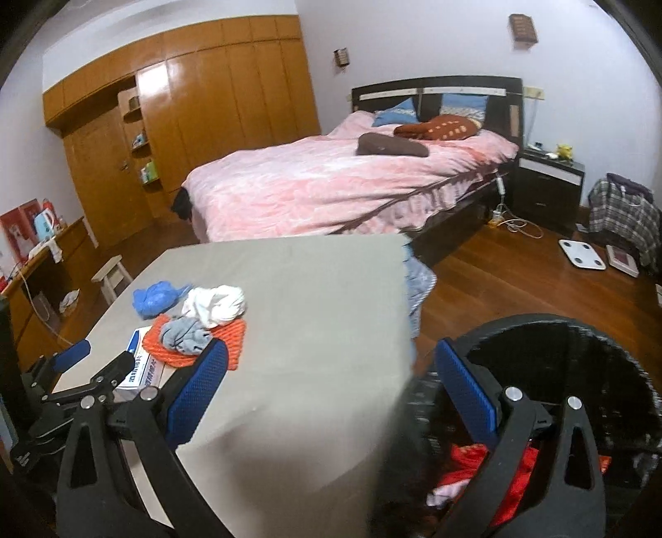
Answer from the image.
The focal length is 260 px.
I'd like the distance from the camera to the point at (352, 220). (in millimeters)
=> 738 mm.
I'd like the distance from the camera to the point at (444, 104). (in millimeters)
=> 1567 mm.
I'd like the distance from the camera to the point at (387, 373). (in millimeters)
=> 219 mm.
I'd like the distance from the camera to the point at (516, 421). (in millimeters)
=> 47 mm.
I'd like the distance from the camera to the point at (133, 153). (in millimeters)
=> 2135 mm.
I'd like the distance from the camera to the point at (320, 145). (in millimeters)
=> 1516 mm.
